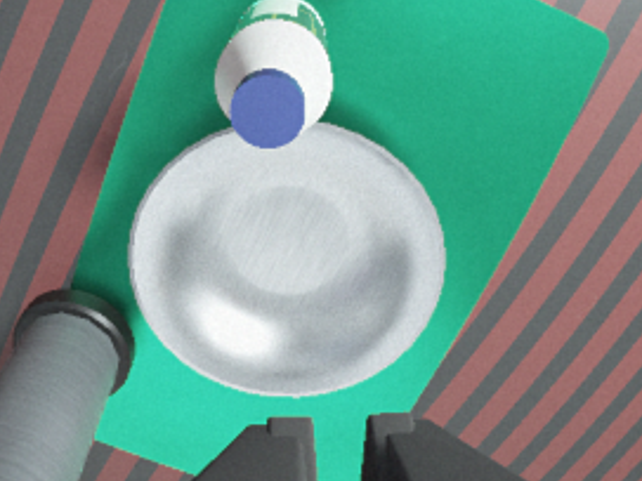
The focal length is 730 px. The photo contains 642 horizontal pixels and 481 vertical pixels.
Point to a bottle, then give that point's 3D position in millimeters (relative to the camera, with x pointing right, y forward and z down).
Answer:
(270,90), at (-19, 276, -58)

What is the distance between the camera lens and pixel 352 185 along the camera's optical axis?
455 mm

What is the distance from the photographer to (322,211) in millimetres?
466

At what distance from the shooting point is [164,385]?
0.534 metres

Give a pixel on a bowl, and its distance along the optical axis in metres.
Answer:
[286,260], 0.482 metres

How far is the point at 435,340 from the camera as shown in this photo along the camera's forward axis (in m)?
0.518

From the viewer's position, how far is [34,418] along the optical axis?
38.0 centimetres

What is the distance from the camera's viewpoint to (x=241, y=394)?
0.537 meters
